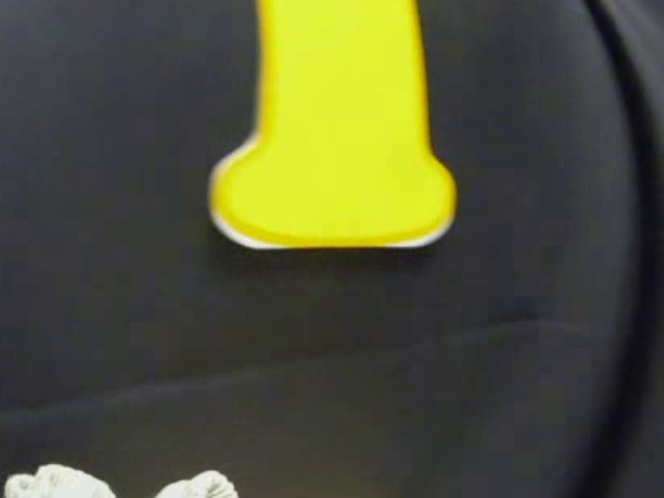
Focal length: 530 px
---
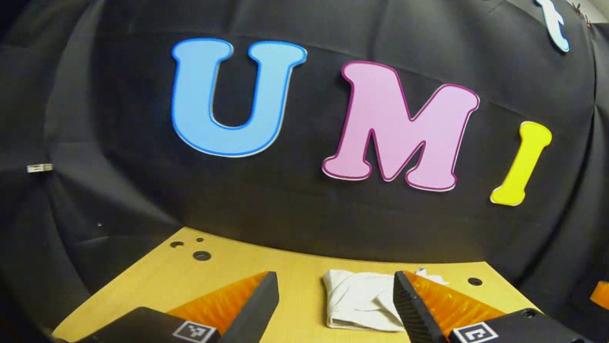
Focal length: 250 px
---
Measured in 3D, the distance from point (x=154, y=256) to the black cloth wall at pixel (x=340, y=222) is 21.8 in.
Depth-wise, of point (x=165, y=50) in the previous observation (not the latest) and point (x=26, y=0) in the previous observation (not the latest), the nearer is point (x=26, y=0) in the previous observation (not the latest).
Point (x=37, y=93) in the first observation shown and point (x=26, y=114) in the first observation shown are 0.6 in apart.
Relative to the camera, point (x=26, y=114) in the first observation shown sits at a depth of 8.8 in.
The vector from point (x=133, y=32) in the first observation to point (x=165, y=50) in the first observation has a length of 0.8 in.
